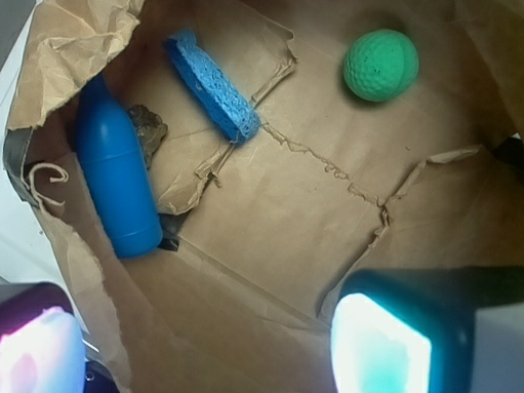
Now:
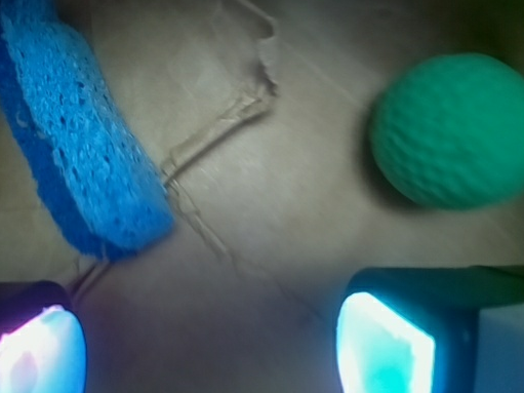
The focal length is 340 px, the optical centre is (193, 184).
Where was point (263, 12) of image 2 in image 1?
[285, 25]
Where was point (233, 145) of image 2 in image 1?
[280, 89]
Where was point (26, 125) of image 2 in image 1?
[201, 89]
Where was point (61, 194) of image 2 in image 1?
[220, 112]
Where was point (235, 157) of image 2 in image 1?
[281, 95]
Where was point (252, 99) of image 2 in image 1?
[286, 66]
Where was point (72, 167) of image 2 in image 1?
[223, 101]
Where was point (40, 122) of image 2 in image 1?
[206, 87]
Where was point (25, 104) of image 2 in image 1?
[198, 80]
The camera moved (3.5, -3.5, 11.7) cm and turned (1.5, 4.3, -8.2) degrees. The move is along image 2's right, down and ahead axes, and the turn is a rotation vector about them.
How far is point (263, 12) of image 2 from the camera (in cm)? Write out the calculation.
Same point in image 1: (285, 25)
Lens distortion: small
Corrected for the turn = (285, 25) rotated by (-1.5, -4.3, 8.2) degrees = (278, 51)
Disparity in y = 51 - 12 = 39 px
Pixels from centre = 51 - 184 = -133 px
Depth = (focal length × move down - pixels from centre × move ahead) / disparity = (340 × (-3.5) - (-133) × 11.7) / 39 = (-1190 - (-1556.1)) / 39 = 366.1 / 39 = 9.4 cm
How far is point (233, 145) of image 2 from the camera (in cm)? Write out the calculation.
Same point in image 1: (280, 89)
Lens distortion: small
Corrected for the turn = (280, 89) rotated by (-1.5, -4.3, 8.2) degrees = (265, 111)
Disparity in y = 111 - 145 = -34 px
Pixels from centre = 111 - 184 = -73 px
Depth = (focal length × move down - pixels from centre × move ahead) / disparity = (340 × (-3.5) - (-73) × 11.7) / (-34) = (-1190 - (-854.1)) / (-34) = -335.9 / (-34) = 9.9 cm
